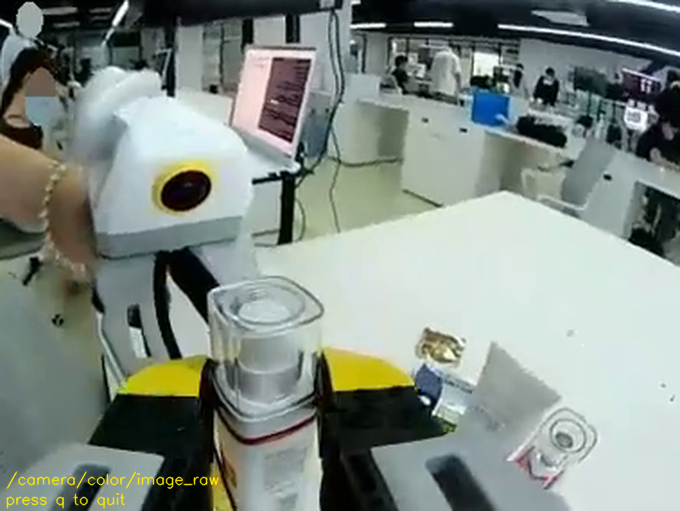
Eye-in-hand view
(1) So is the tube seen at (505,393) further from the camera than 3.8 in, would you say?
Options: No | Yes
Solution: Yes
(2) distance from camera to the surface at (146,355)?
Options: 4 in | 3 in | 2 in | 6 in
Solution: 6 in
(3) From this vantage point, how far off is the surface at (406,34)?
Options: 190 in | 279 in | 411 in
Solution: 190 in
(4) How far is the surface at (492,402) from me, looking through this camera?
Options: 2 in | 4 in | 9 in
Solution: 9 in
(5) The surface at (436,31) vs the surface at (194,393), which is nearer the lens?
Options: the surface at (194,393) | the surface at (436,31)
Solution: the surface at (194,393)
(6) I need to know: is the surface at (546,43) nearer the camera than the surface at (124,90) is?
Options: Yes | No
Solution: No
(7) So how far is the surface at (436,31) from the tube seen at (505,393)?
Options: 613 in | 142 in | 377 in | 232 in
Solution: 232 in
